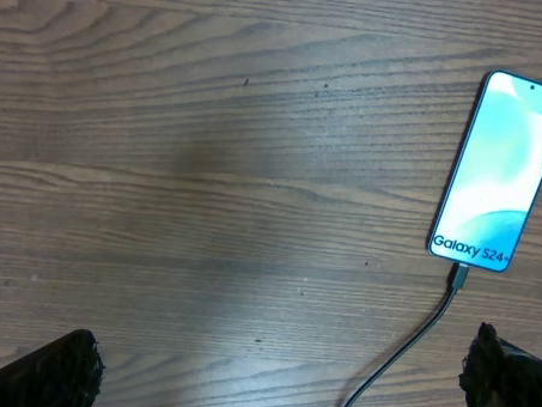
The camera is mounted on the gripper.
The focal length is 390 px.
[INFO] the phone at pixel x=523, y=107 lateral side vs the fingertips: right
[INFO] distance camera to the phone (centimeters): 31.1
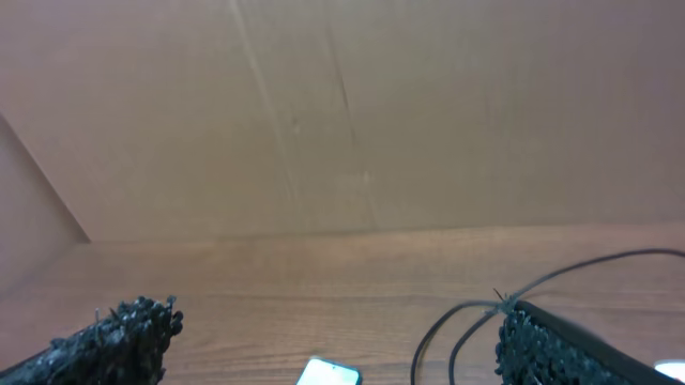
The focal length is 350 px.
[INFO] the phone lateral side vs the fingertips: left
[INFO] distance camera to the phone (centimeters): 43.2
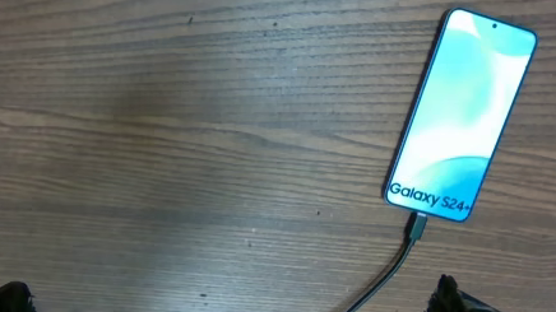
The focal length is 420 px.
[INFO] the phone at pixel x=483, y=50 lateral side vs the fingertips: right
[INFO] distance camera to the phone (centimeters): 31.2
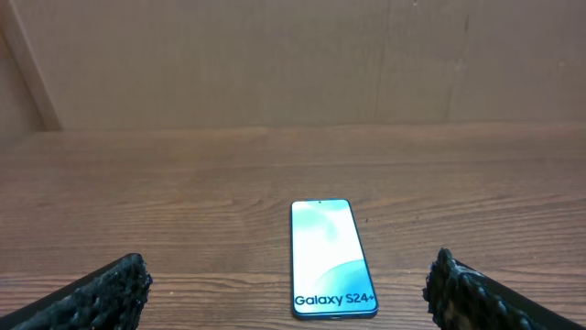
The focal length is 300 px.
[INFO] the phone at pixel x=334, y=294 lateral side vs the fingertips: right
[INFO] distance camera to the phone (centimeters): 26.5
